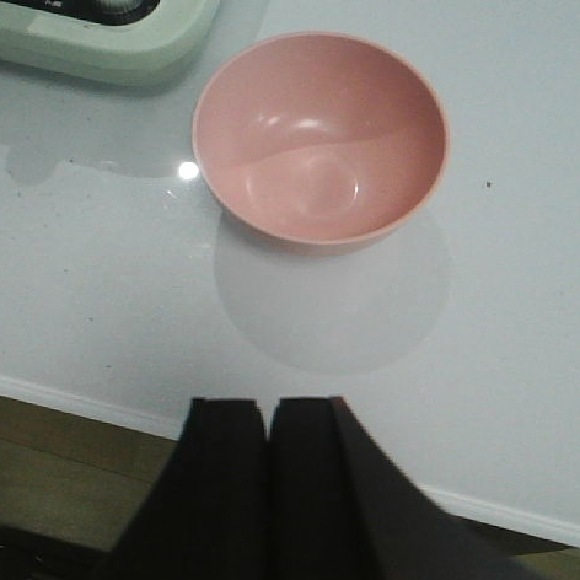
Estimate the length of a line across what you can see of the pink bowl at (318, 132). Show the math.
Actual size ~ 13.4 cm
Edges: (193, 138), (446, 138)
Size in the image = 446 - 193 = 253 px
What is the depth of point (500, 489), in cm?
29.7
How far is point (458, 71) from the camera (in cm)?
41.2
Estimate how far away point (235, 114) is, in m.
0.347
